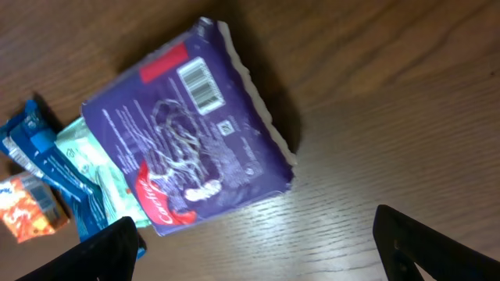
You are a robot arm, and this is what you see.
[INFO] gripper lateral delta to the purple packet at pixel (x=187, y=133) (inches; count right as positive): -1.6
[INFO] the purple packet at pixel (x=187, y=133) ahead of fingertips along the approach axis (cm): 8.7
